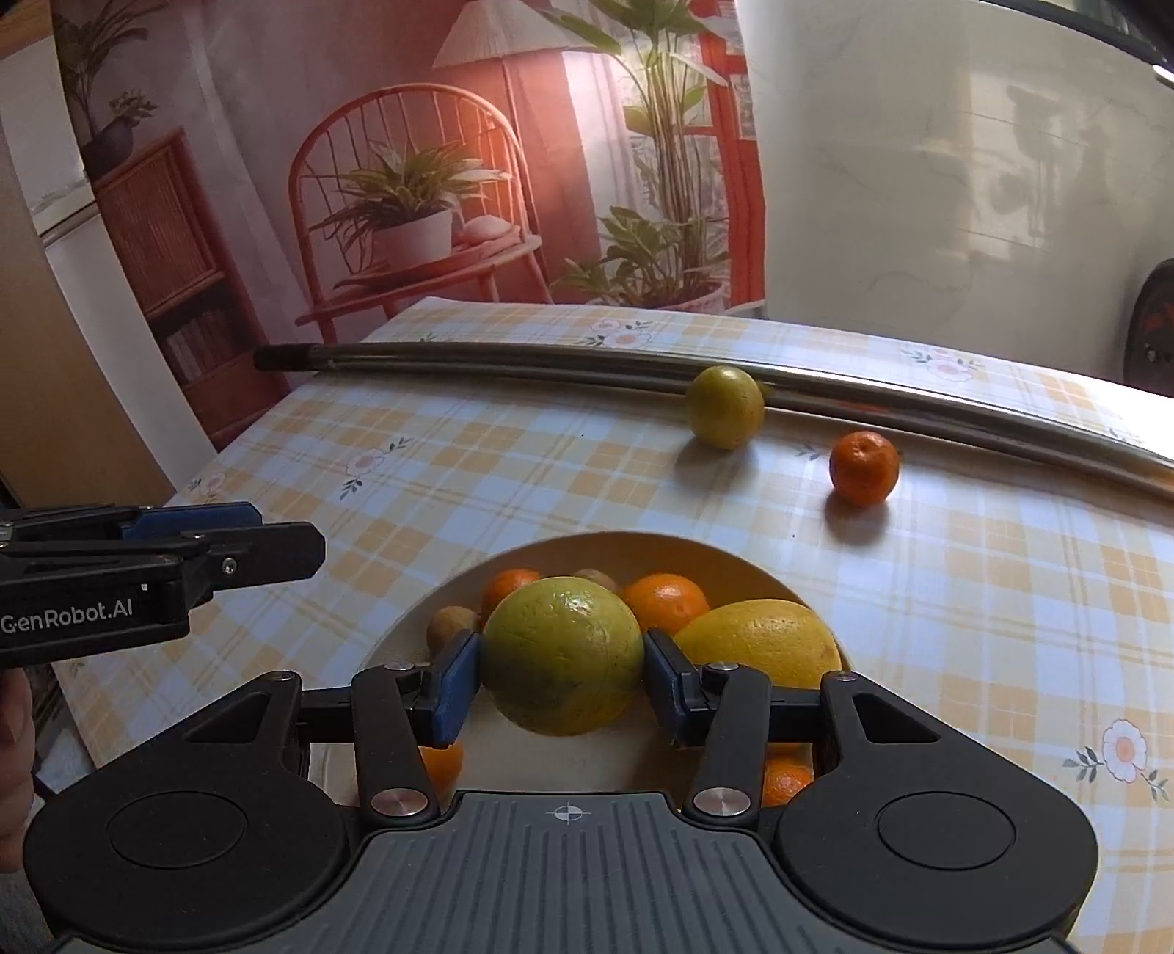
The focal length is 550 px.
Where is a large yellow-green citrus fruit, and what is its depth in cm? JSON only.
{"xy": [560, 652], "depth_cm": 12.9}
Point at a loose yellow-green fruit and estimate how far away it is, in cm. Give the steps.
Position in the image: (726, 406)
Edges: (724, 365), (724, 450)
Size in pixels = 450 - 365 = 85 px
True size ~ 4.9 cm
Distance = focal length * true size / size in pixels = 550 * 4.9 / 85 = 31.7 cm
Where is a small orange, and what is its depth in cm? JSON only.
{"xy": [863, 467], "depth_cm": 24.5}
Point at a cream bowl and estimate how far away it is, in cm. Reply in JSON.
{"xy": [632, 547], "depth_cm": 24.0}
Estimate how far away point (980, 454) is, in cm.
26.6
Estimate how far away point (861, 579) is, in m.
0.229
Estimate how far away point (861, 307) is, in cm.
119.6
